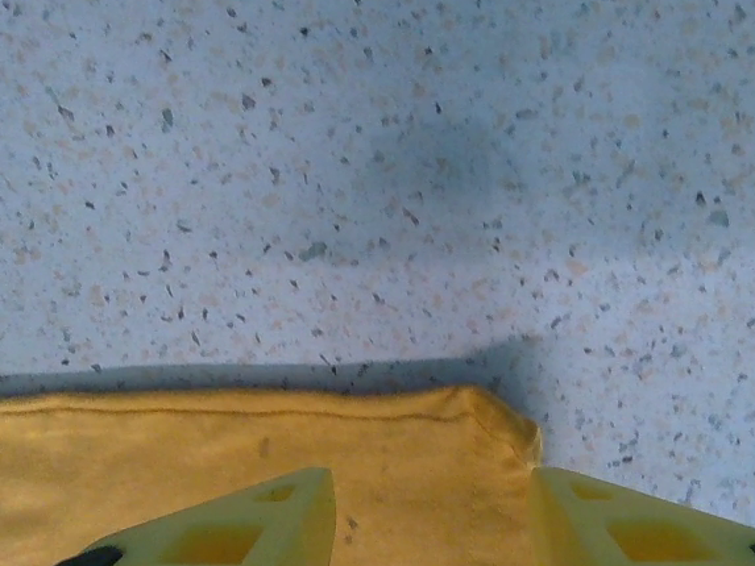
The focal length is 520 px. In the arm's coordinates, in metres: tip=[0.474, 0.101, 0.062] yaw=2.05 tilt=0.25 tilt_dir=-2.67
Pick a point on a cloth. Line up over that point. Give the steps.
Cloth: pixel (431, 466)
Spot straight below the gripper: (430, 400)
Error right in the picture ≈ 0.001 m
Error up in the picture ≈ -0.021 m
Picture right, in the arm's axes = (cos(yaw), sin(yaw)) = (cos(2.05), sin(2.05)) = (-0.461, 0.887)
Picture up, in the arm's axes = (-sin(yaw), cos(yaw)) = (-0.887, -0.461)
Move = error right × picture right + error up × picture up = 0.001 × (-0.461, 0.887) + (-0.021) × (-0.887, -0.461) = (0.018, 0.011) m
Goal = tip + move = (0.474, 0.101) + (0.018, 0.011) = (0.492, 0.112) m
Length of the move = √(0.018² + 0.011²) = 0.021 m
Lined up before the move (within 0.02 m)? 0.021 ≥ 0.02, so no
